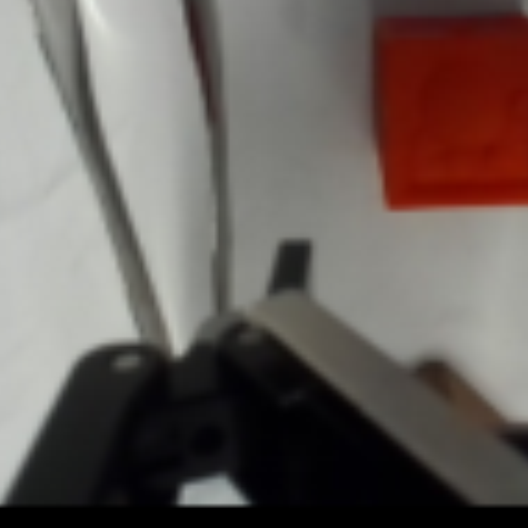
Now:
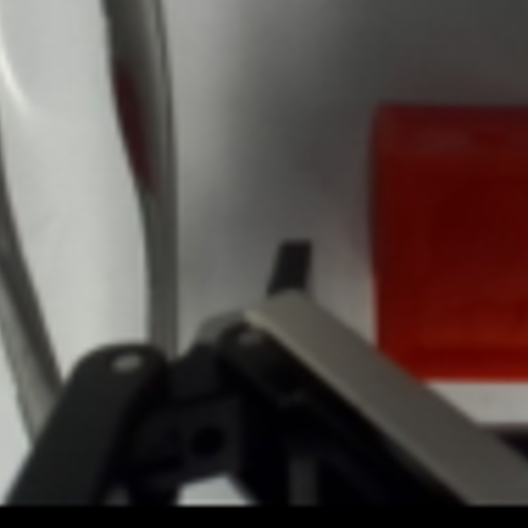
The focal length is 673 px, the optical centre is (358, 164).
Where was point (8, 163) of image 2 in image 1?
[94, 76]
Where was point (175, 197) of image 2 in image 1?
[224, 96]
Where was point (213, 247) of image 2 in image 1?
[255, 135]
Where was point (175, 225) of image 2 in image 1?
[224, 118]
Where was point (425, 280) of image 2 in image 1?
[417, 132]
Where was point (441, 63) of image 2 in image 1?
out of view
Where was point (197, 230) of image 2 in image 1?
[242, 122]
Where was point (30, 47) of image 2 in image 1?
out of view
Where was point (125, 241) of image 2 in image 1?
[186, 134]
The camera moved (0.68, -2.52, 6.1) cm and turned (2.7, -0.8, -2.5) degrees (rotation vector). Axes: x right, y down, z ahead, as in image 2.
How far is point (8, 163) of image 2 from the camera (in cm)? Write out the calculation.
Match in image 1: (94, 76)
Lens distortion: small
Without the rotation = (94, 76) rotated by (-2.7, 0.8, 2.5) degrees = (110, 97)
Disparity in x = 110 - 8 = 102 px
Pixels from centre = 110 - 358 = -248 px
Depth = (focal length × move right - pixels from centre × move ahead) / disparity = (673 × 0.68 - (-248) × 6.1) / 102 = (457.64 - (-1512.8)) / 102 = 1970.44 / 102 = 19.3 cm
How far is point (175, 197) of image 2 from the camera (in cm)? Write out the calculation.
Match in image 1: (224, 96)
Lens distortion: small
Without the rotation = (224, 96) rotated by (-2.7, 0.8, 2.5) degrees = (237, 123)
Disparity in y = 123 - 197 = -74 px
Pixels from centre = 123 - 164 = -41 px
Depth = (focal length × move down - pixels from centre × move ahead) / disparity = (673 × (-2.52) - (-41) × 6.1) / (-74) = (-1695.96 - (-250.1)) / (-74) = -1445.86 / (-74) = 19.5 cm
